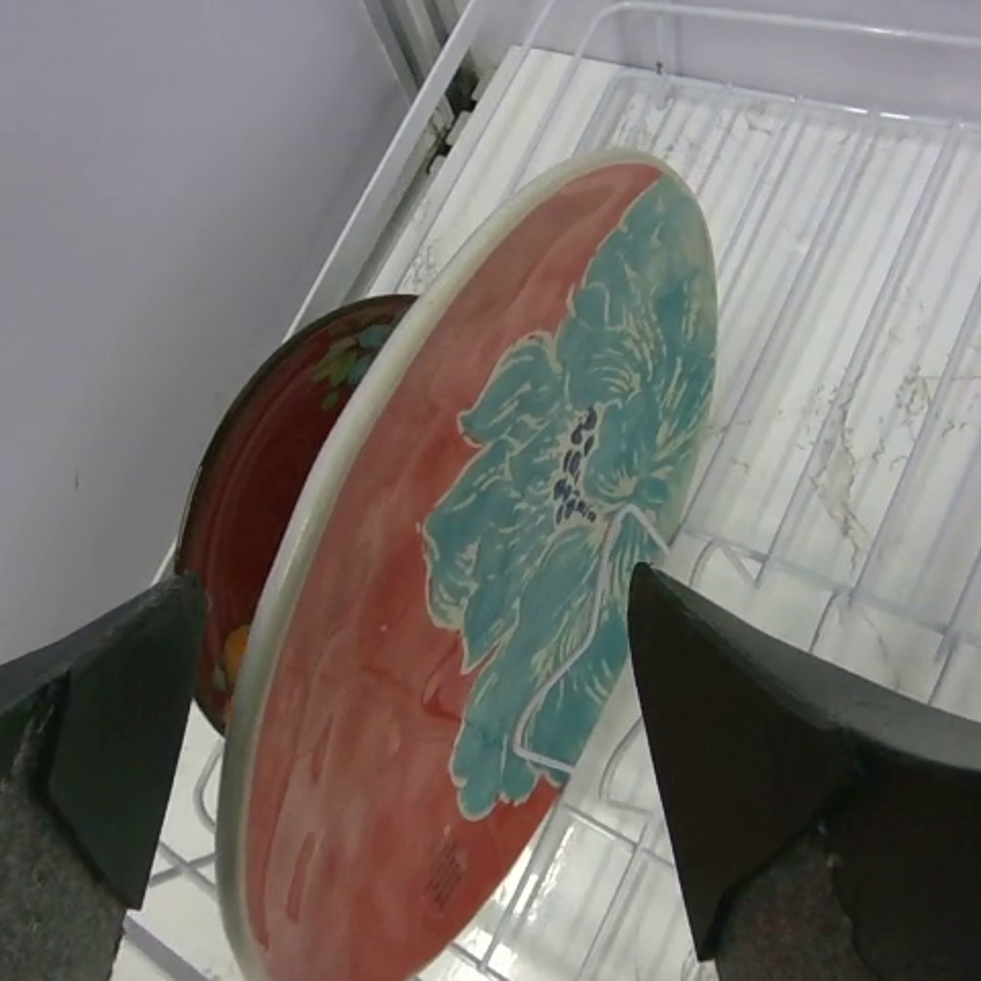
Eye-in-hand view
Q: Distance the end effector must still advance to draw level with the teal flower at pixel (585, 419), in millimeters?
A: ~81 millimeters
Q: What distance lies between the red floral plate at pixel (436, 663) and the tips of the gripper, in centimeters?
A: ~5.7 centimeters
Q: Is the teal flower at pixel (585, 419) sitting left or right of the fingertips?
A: right
